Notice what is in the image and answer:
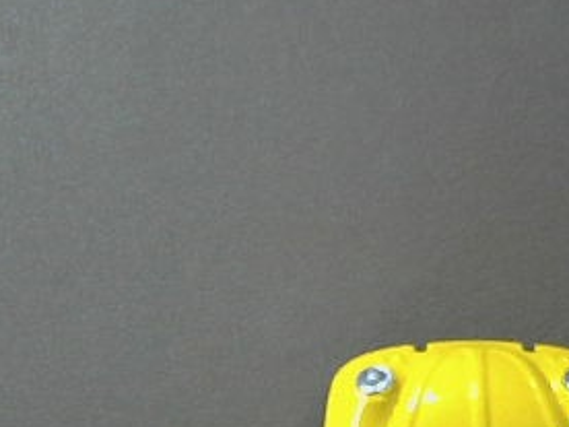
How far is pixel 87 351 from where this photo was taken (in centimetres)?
17.8

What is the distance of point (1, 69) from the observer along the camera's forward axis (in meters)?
0.184

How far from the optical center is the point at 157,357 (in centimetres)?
17.5

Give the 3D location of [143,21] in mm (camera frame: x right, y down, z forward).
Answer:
(-26, -35, 179)

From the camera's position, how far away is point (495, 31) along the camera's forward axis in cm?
16.7

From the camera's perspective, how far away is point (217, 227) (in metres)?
0.175

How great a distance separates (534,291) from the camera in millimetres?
163

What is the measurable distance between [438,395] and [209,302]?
5.2 centimetres

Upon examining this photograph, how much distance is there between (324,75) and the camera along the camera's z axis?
0.172 meters

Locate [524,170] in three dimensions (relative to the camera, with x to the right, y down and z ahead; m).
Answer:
(0.042, -0.008, 0.165)

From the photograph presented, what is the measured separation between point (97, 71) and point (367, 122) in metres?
0.051

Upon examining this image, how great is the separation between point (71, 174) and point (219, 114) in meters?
0.029

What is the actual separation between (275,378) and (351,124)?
0.153 feet

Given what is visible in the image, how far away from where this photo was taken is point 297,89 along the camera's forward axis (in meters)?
0.173

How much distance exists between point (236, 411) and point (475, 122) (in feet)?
0.216

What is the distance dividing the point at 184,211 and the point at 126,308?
0.79 inches

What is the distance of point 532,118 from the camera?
0.541 feet

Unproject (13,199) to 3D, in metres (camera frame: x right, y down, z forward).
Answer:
(-0.049, -0.003, 0.182)
